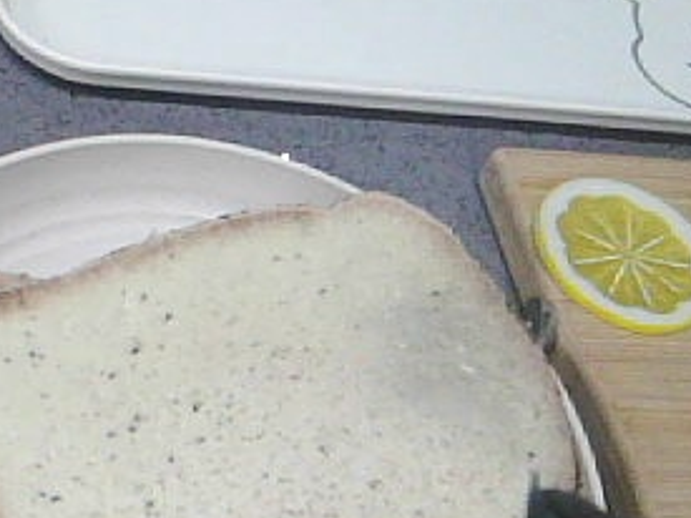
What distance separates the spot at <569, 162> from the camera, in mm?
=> 423
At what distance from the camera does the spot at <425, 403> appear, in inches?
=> 11.5
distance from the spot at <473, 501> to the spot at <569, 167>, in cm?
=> 16.8
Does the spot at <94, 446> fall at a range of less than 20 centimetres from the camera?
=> nope
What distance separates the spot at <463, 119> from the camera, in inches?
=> 17.6
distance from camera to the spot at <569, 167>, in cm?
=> 42.0
